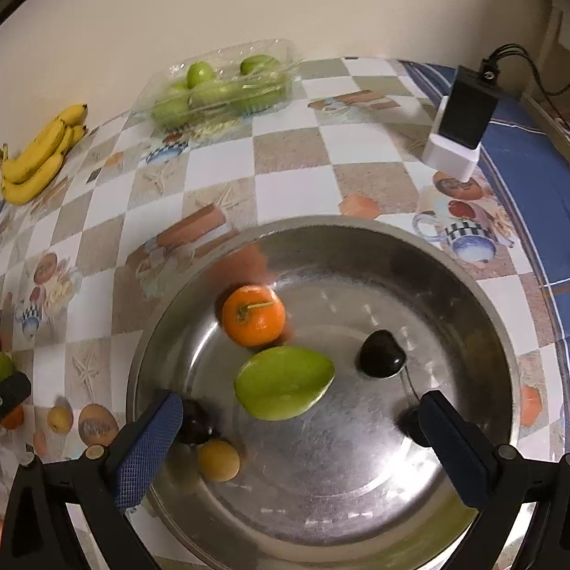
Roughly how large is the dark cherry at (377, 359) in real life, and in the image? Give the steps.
Real size: about 2.5 cm
Edge pixels: (364, 373), (396, 341)
Size in pixels = sqrt((396 - 364)^2 + (373 - 341)^2) = 45 px
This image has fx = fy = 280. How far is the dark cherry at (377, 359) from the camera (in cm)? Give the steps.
Distance = focal length * real size / size in pixels = 280 * 2.5 / 45 = 15.6 cm
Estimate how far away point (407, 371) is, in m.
0.16
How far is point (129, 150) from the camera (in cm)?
25.9
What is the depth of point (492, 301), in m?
0.17
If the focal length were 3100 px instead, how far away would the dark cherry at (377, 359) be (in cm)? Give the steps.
Distance = focal length * real size / size in pixels = 3100 * 2.5 / 45 = 172.2 cm
